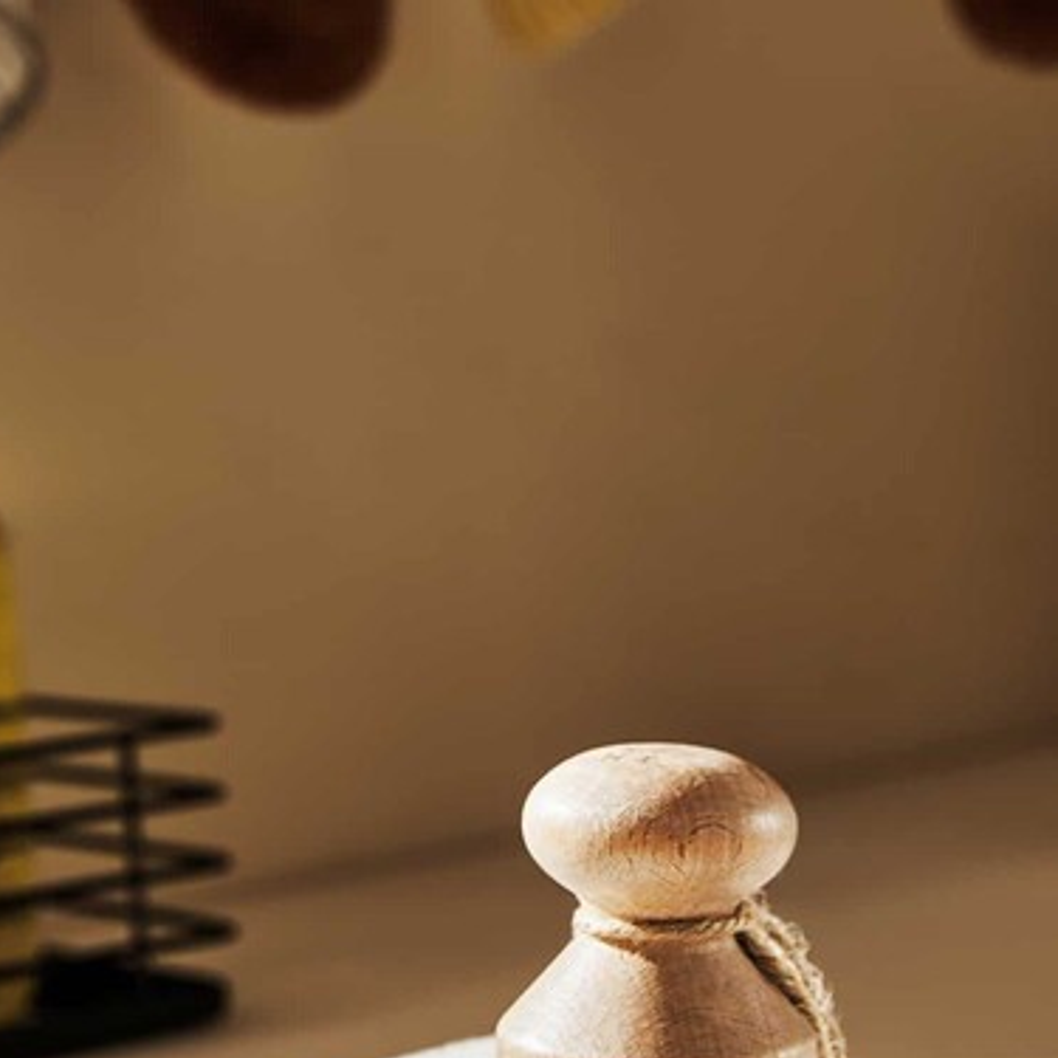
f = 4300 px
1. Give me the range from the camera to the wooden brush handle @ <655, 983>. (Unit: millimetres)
Looks like 738 mm.
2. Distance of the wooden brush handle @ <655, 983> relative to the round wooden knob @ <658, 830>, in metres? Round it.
Best guess: 0.03 m.
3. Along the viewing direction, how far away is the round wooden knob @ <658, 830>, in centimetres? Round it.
I'd say 72 cm.
